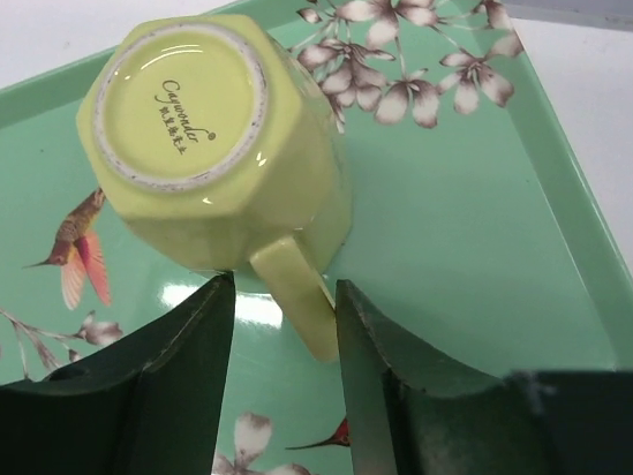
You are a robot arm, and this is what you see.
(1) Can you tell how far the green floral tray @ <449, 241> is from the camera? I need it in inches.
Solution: 8.4 inches
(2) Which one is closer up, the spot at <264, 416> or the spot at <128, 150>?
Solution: the spot at <128, 150>
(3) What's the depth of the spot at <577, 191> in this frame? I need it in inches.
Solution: 7.9 inches
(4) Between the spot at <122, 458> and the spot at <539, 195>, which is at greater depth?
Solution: the spot at <539, 195>
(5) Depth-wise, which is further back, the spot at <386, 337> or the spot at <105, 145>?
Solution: the spot at <105, 145>
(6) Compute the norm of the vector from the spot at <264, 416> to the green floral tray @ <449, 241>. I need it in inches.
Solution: 4.6 inches
